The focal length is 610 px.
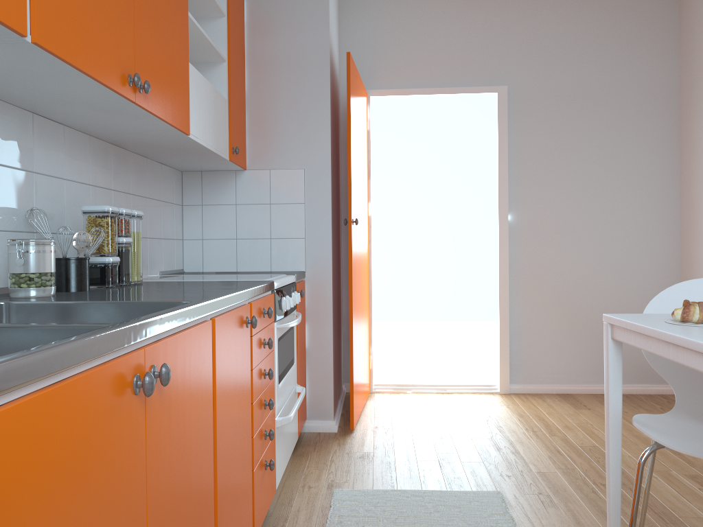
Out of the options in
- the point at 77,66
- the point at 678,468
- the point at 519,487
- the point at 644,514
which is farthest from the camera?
the point at 678,468

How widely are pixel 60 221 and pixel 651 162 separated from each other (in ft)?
11.9

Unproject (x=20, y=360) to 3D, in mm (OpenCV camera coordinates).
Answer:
(-341, 113, 663)

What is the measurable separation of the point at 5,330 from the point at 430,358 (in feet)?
35.5

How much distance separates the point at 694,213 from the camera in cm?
383

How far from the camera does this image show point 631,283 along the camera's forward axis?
159 inches

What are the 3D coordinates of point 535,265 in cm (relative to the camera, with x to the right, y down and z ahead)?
(135, 6, 408)

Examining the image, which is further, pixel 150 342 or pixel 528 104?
pixel 528 104

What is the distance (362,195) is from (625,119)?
186cm

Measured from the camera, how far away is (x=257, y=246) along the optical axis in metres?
3.28

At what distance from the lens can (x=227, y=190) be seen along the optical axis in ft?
10.8

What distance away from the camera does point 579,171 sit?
160 inches

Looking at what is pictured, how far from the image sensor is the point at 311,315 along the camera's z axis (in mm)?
3272

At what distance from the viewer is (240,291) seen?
5.69 feet

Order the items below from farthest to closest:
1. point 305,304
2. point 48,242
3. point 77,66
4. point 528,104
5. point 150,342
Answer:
point 528,104
point 305,304
point 48,242
point 77,66
point 150,342

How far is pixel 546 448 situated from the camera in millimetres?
2957

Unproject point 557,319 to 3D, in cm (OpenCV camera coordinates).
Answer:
(150, 42, 407)

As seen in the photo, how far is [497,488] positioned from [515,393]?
1702mm

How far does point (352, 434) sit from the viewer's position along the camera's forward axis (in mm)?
3219

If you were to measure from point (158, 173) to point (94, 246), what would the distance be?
1.24 metres

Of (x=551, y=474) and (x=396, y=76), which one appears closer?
(x=551, y=474)

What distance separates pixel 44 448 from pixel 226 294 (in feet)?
2.89

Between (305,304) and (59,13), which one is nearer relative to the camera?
(59,13)
